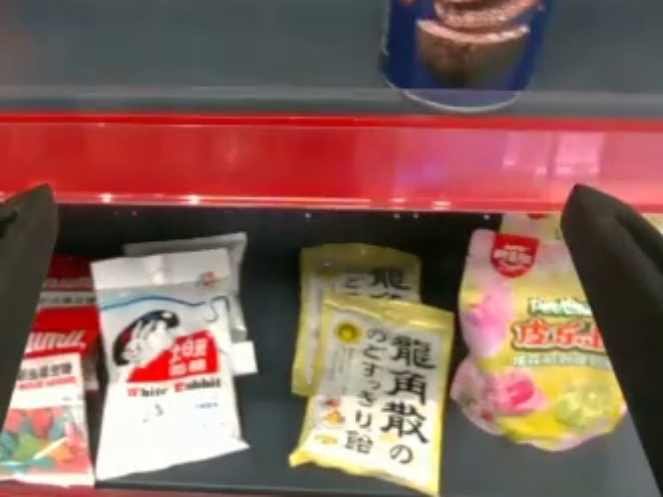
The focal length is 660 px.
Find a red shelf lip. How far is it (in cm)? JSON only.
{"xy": [505, 161], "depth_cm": 26.9}
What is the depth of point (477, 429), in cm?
60.8
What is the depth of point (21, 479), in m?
0.586
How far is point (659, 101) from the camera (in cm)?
26.6
